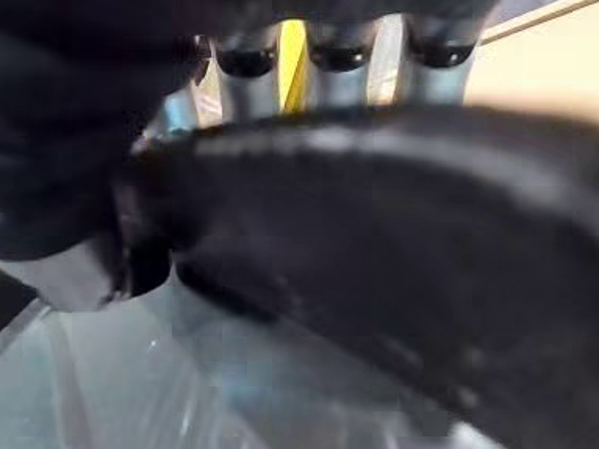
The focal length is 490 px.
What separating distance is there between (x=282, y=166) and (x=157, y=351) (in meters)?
0.066

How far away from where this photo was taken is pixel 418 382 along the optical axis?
102mm

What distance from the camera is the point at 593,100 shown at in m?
0.302

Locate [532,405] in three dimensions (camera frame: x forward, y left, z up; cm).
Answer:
(8.8, -4.0, -3.1)

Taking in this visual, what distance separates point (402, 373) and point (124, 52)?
81mm

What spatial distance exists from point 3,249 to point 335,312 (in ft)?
0.219

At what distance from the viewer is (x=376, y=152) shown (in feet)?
0.307

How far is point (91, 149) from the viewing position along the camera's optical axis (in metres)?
0.066

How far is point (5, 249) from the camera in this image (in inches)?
2.83

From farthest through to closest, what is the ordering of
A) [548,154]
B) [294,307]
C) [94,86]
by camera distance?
[294,307] > [548,154] > [94,86]

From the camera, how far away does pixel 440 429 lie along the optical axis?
0.097 meters

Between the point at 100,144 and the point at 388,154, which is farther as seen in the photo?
the point at 388,154

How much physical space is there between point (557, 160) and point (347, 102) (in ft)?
0.195

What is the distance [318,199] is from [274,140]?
0.049 feet

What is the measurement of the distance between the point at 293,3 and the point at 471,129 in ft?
0.129

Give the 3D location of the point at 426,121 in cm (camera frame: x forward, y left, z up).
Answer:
(9.7, -2.4, 2.0)

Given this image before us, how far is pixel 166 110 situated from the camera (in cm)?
10.8

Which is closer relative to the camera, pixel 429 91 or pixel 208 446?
pixel 208 446

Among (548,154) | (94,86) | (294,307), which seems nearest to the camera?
(94,86)

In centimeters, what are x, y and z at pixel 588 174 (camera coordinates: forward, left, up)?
(8.5, -4.7, 0.8)

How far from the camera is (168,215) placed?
0.117 meters

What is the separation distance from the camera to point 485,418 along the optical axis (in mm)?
94
